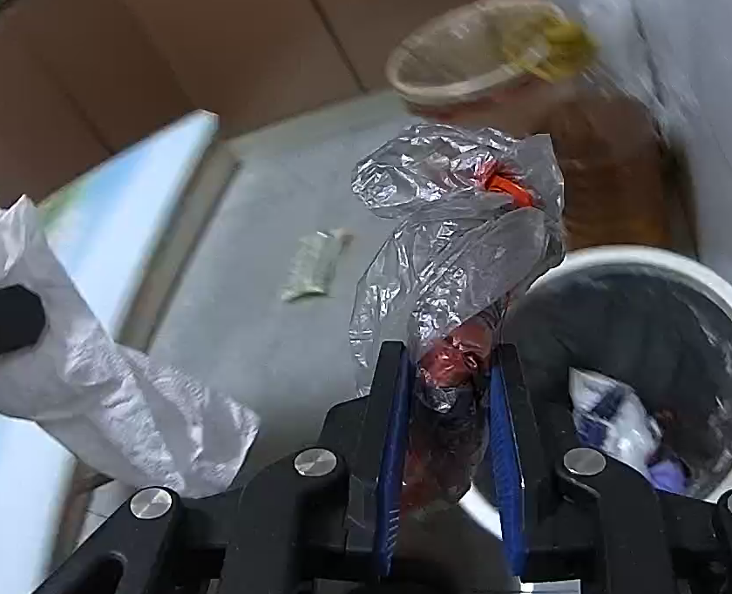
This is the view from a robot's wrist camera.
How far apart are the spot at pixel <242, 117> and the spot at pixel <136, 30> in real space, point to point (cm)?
Around 36 centimetres.

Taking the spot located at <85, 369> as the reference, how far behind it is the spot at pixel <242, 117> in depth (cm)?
The spot at pixel <242, 117> sits 115 centimetres further back.

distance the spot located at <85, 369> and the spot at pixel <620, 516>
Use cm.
It's about 15 centimetres.

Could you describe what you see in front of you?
My gripper is holding a crumpled clear plastic bag with something reddish and dark inside, next to a round bin that has some rubbish in it. A white, paper-like sheet hangs from something black on the left, and a small pale green packet lies on the grey surface beyond. Another container with something yellow at its rim stands at the back, in front of brown panels.

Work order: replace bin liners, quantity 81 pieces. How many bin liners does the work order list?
81 pieces.

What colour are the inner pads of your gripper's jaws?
Blue.

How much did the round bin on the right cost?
Can't tell from the photo.

